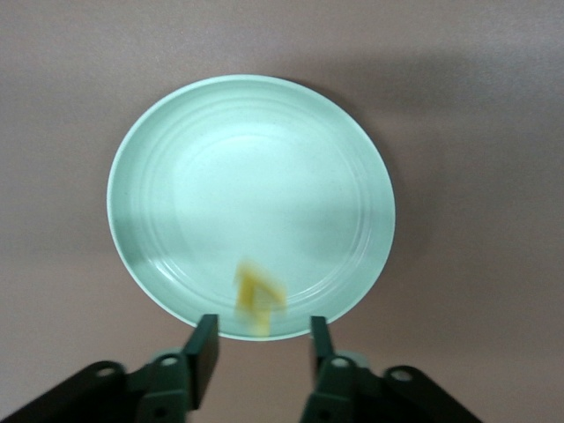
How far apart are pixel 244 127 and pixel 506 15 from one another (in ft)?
0.57

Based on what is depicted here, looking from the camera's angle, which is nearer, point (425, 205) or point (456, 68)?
point (456, 68)

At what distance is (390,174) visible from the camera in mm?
246

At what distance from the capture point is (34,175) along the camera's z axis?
258 millimetres

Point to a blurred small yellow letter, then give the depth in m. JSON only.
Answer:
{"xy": [259, 297], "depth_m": 0.282}

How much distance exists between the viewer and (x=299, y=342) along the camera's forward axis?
12.23 inches

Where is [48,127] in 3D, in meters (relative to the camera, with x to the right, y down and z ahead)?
(-0.170, -0.063, 0.243)

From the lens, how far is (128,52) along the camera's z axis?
22.2 centimetres

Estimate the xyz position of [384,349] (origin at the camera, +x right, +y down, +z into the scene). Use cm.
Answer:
(9.1, 12.2, 30.9)

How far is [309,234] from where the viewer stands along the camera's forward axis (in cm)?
26.1

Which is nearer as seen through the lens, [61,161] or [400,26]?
[400,26]

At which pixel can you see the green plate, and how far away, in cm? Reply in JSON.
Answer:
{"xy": [176, 158], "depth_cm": 24.1}

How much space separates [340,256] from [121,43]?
21.1cm

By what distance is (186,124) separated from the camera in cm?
22.8

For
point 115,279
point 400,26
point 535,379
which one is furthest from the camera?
point 535,379

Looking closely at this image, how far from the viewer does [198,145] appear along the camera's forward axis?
9.36 inches

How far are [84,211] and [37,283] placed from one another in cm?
9.1

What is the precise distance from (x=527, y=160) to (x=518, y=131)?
23 mm

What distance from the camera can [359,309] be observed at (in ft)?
0.96
